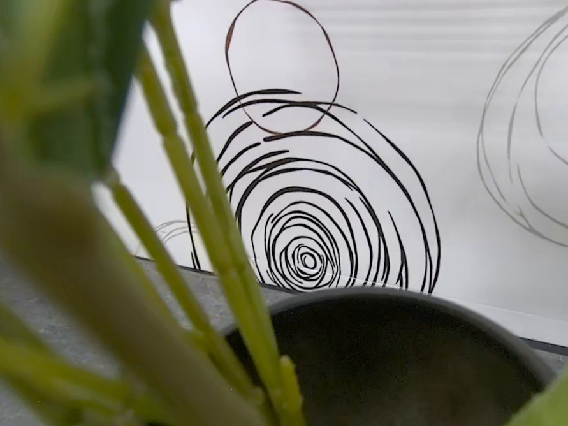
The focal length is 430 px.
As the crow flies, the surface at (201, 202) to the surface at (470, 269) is 15.3 in.
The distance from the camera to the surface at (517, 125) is 13.6 in.
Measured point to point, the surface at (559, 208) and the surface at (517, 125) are 3.1 in apart.
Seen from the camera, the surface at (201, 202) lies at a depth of 2.9 in.
